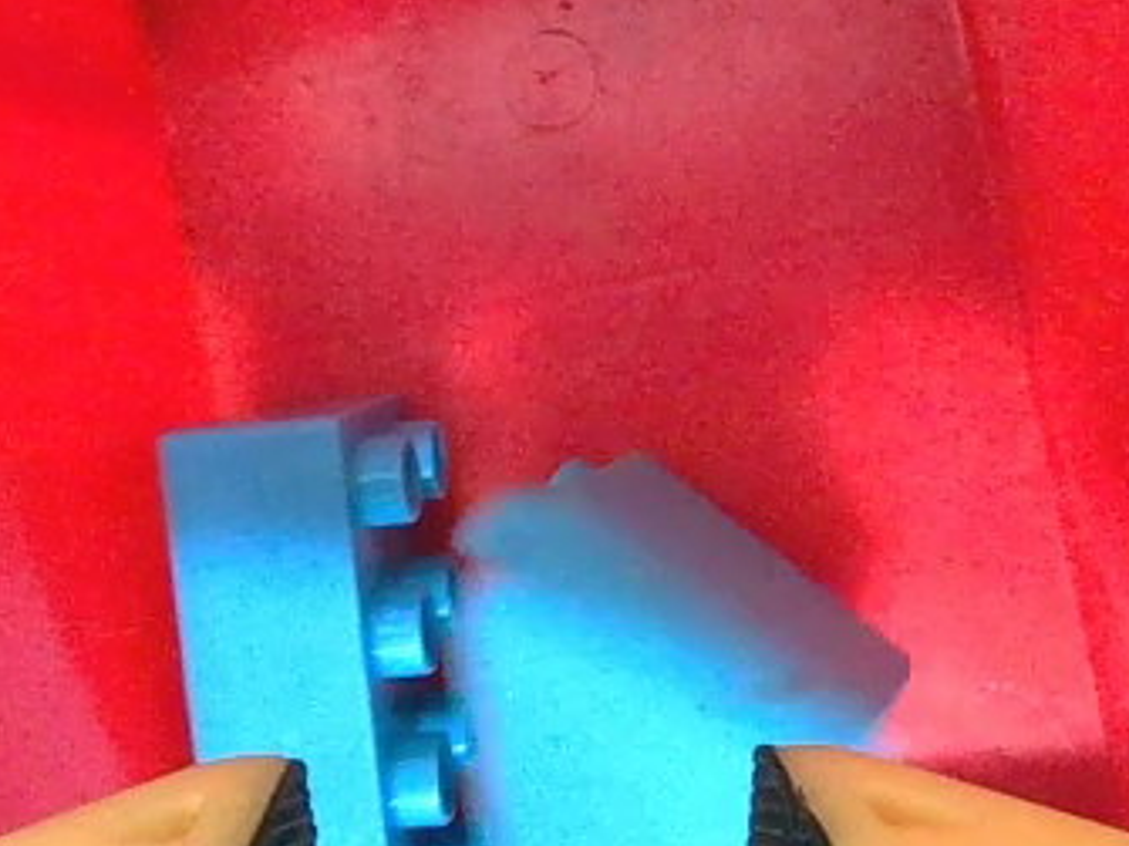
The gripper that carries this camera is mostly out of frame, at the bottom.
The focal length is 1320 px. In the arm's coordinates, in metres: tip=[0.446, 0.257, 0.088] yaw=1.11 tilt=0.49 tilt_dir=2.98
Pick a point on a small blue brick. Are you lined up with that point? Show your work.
Small blue brick: pixel (315, 618)
Going straight down, the gripper lands at: (589, 677)
Offset right in the image ~ -0.027 m
Offset up in the image ~ 0.005 m
Image right, in the arm's axes = (cos(yaw), sin(yaw)) = (cos(1.11), sin(1.11)) = (0.445, 0.896)
Image up, in the arm's axes = (-sin(yaw), cos(yaw)) = (-0.896, 0.445)
Move = offset right * image right + offset up * image up = -0.027 * (0.445, 0.896) + 0.005 * (-0.896, 0.445) = (-0.016, -0.022) m
Goal = tip + move = (0.446, 0.257) + (-0.016, -0.022) = (0.430, 0.235) m
Distance to move = sqrt((-0.016)**2 + (-0.022)**2) = 0.027 m
Lined up (within 0.02 m)? 0.027 >= 0.02, so no
